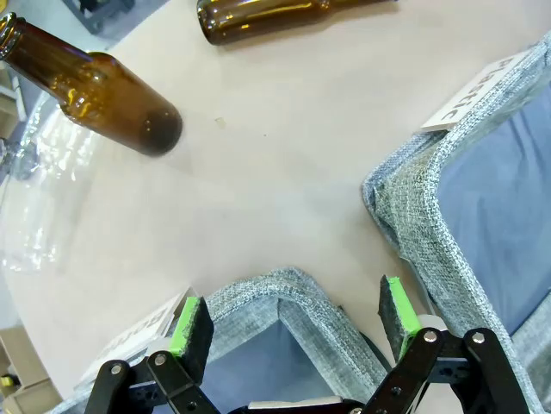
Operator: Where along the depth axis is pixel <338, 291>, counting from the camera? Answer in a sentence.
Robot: Pixel <338, 291> lies at roughly 23.9 centimeters from the camera.
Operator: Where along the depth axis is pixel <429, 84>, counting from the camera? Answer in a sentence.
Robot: Pixel <429, 84> lies at roughly 24.0 centimeters from the camera.
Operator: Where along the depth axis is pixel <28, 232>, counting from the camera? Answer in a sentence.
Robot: Pixel <28, 232> lies at roughly 30.6 centimeters from the camera.
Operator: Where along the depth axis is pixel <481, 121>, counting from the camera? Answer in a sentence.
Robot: Pixel <481, 121> lies at roughly 13.1 centimeters from the camera.
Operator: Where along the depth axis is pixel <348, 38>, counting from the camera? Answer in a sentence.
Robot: Pixel <348, 38> lies at roughly 25.7 centimeters from the camera.
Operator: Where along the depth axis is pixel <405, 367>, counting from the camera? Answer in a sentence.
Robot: Pixel <405, 367> lies at roughly 7.7 centimeters from the camera.
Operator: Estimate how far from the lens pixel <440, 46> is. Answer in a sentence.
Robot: The distance from the camera to pixel <440, 46> is 24.1 centimeters.
